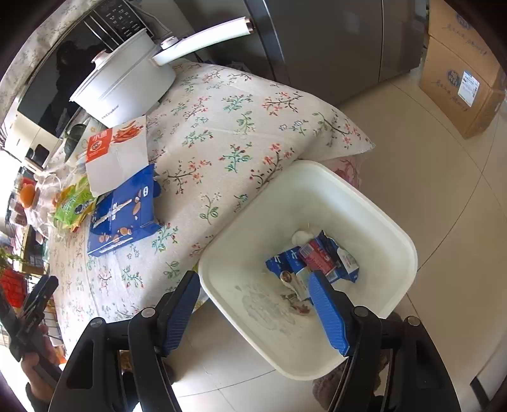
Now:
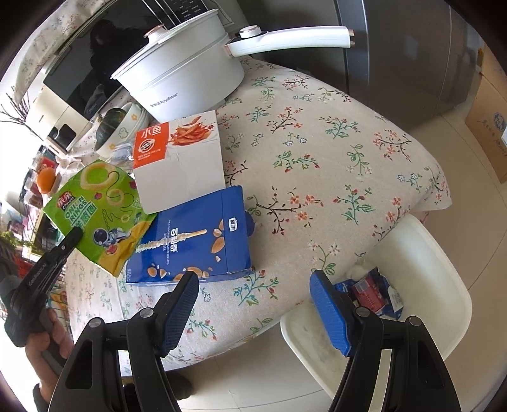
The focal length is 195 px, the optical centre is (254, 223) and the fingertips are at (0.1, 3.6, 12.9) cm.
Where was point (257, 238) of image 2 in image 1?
[165, 200]
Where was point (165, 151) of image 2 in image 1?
[108, 148]
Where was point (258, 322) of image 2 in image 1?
[168, 265]
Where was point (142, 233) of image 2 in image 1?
[95, 211]
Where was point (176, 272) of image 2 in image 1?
[114, 234]
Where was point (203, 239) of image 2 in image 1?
[129, 206]
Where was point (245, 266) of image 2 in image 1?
[150, 218]
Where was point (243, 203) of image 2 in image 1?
[153, 176]
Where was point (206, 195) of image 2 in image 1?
[134, 175]
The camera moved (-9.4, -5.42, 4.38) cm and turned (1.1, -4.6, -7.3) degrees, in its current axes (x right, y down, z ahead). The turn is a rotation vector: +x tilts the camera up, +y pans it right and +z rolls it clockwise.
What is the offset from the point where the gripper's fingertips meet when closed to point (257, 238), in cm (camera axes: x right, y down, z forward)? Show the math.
Match in image 1: (165, 200)
Lens distortion: too large to triangulate
Depth by eye ~ 20.0 cm
Right of the camera = (x - centre x) * depth / focal length = (257 - 254) * 20.0 / 195 = 0.3 cm
Down from the camera = (y - centre y) * depth / focal length = (238 - 223) * 20.0 / 195 = 1.5 cm
Offset = (right, down, depth) - fingertips = (0.3, 1.5, 20.0) - (0.1, 3.6, 12.9) = (0.2, -2.1, 7.1) cm
Would closing now pinch that exact spot? no
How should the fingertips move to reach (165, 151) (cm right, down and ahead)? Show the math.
Match in image 1: (108, 148)
Lens distortion: too large to triangulate
Depth by eye ~ 21.4 cm
Right of the camera ~ -11.2 cm
Down from the camera ~ -9.0 cm
Offset = (right, down, depth) - fingertips = (-11.2, -9.0, 21.4) - (0.1, 3.6, 12.9) = (-11.3, -12.6, 8.5) cm
Would closing now pinch that exact spot? no
